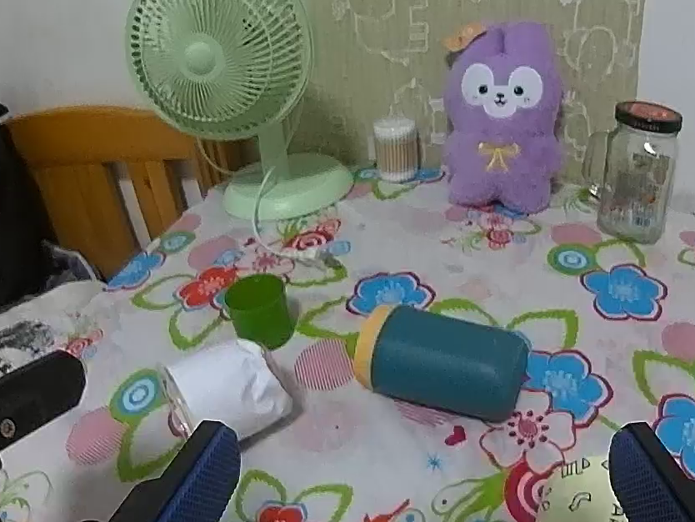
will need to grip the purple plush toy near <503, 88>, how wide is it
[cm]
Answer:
12.3
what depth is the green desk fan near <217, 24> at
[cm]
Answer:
42.2
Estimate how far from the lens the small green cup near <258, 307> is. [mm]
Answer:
418
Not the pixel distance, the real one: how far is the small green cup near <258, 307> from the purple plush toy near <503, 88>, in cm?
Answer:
34.8
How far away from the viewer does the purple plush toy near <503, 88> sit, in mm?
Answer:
534
